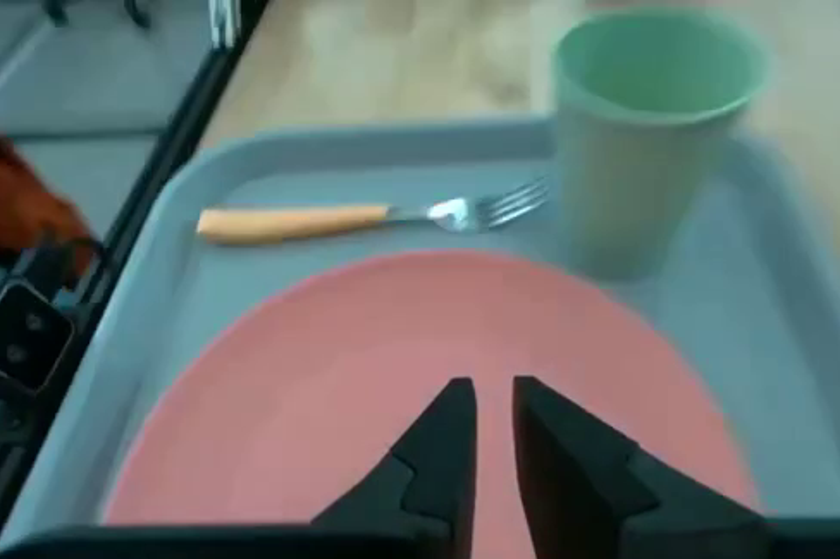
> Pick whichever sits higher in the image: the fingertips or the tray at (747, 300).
the tray at (747, 300)
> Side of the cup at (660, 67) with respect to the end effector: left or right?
right
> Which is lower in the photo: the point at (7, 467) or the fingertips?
the point at (7, 467)
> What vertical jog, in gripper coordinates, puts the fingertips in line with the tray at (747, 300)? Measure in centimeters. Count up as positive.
-3.6
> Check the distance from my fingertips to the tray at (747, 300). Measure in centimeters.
21.7
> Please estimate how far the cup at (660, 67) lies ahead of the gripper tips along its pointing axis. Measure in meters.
0.170
